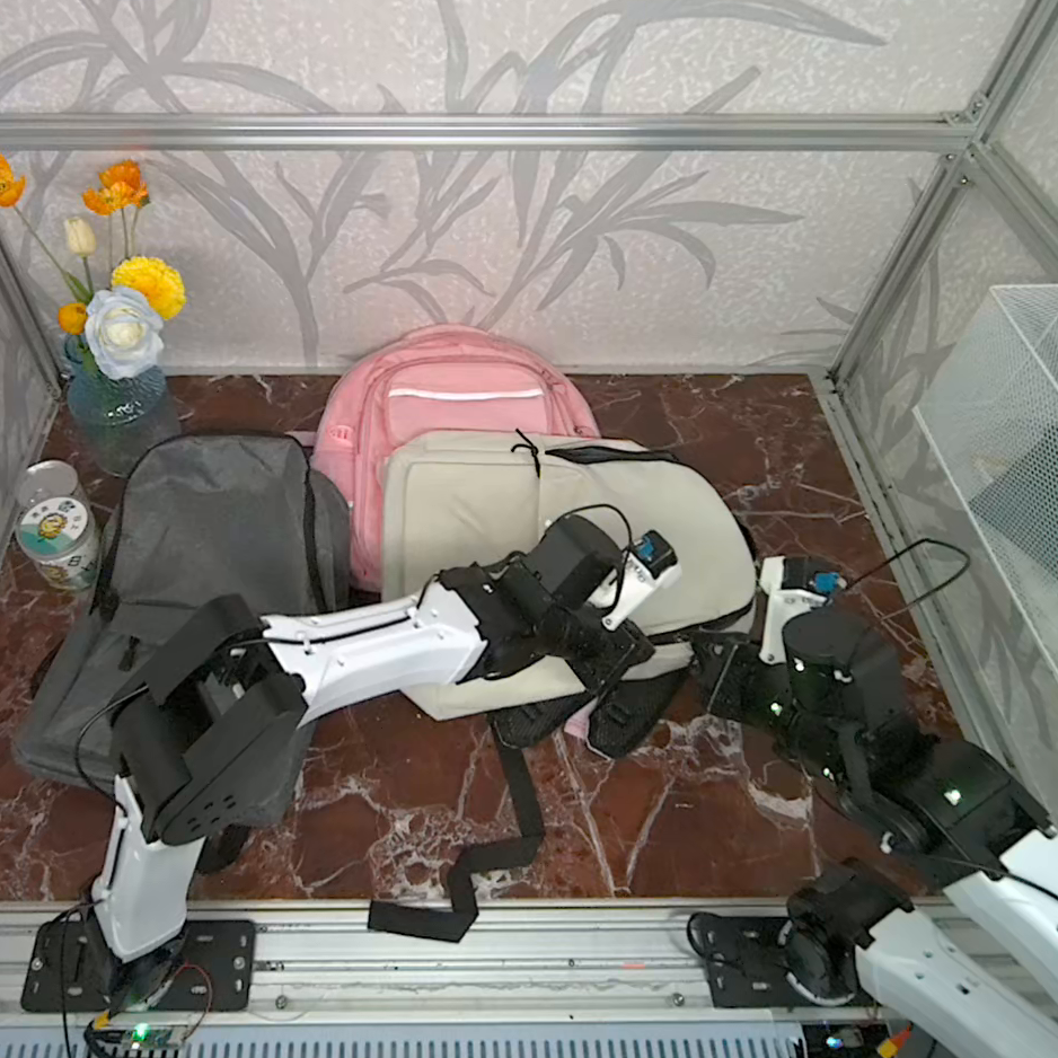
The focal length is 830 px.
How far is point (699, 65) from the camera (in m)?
0.931
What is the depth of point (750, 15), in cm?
88.9
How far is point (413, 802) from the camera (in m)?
0.849
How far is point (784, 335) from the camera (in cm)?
123.4
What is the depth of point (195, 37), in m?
0.902
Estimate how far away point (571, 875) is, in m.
0.803
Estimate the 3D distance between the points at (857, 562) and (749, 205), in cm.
47.2
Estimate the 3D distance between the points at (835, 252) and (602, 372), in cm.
34.5
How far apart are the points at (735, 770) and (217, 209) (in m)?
0.894
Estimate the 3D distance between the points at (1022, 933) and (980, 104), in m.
0.857
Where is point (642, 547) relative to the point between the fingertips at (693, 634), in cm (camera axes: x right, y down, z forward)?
-5.6, -8.4, -3.3
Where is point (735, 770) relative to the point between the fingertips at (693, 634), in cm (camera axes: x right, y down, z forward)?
7.7, 16.4, 9.7
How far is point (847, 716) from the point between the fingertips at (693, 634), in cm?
21.6
